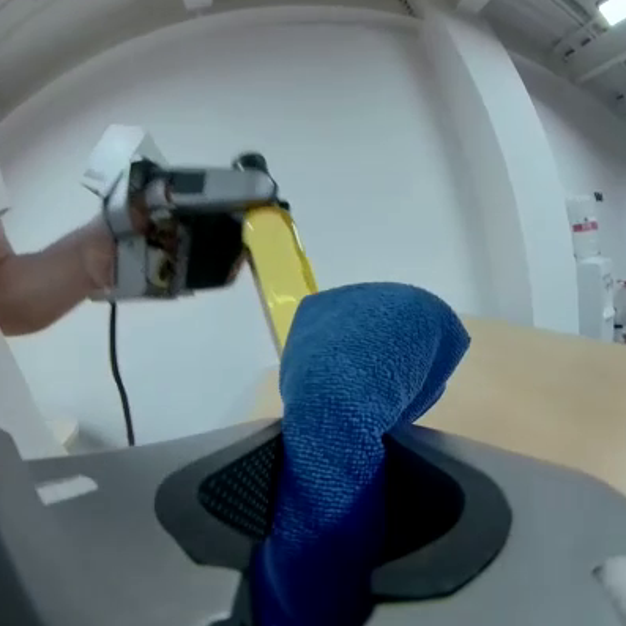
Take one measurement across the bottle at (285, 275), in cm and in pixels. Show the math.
Real span ~ 4.3 cm
Opposite edges: (256, 285), (311, 267)
Span in the image = sqrt((311 - 256)**2 + (285 - 267)**2) = 58 px
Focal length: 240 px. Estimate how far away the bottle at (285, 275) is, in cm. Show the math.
Distance from the camera = focal length * real span / span in the image = 240 * 4.3 / 58 = 17.8 cm
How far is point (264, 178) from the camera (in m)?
0.15
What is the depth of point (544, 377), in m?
0.44
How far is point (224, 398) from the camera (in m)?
0.95
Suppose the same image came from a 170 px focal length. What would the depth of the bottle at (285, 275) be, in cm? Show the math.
Distance from the camera = focal length * real span / span in the image = 170 * 4.3 / 58 = 12.6 cm
